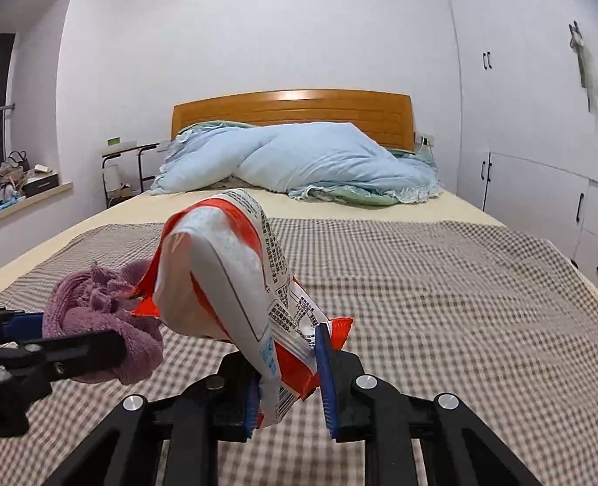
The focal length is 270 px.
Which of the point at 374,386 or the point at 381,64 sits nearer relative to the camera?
the point at 374,386

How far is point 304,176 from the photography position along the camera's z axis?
1.014 metres

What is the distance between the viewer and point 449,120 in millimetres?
1609

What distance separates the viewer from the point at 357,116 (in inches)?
64.34

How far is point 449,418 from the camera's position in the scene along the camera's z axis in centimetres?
5.5

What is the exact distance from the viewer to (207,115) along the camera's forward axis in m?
1.707

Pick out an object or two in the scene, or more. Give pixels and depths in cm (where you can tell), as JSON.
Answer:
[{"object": "window ledge", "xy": [15, 208]}, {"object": "snack bag", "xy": [227, 287], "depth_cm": 6.8}, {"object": "purple towel", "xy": [104, 318], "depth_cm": 11.0}]

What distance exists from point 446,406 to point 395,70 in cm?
206.4

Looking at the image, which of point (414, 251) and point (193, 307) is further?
point (414, 251)

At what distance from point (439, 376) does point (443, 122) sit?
1944 mm

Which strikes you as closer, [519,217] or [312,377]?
[312,377]

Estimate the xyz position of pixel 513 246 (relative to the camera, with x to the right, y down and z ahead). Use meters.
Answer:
(0.499, -0.002, 0.482)

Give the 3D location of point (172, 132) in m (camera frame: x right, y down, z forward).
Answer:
(-0.946, -0.853, 1.768)

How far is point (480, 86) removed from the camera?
4.108ft

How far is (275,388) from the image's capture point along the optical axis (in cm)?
8.6

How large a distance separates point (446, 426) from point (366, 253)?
19.52 inches

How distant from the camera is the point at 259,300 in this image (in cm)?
7.5

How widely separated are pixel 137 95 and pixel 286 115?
4.286ft
